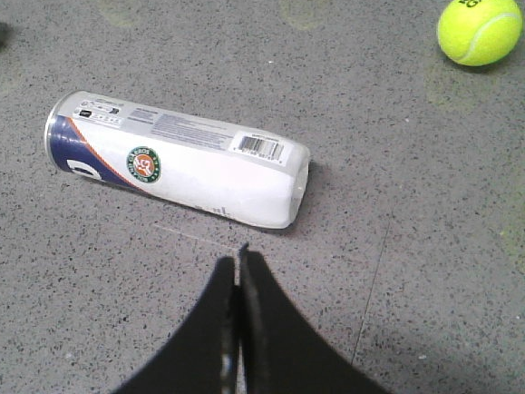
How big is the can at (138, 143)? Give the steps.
True span ≈ 21.3 cm
Edge pixels: (48, 117), (304, 191)
Apparent span = √((304 - 48)² + (191 - 117)²) = 266 px
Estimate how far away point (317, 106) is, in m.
0.43
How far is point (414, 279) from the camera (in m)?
0.33
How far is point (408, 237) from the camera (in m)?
0.35
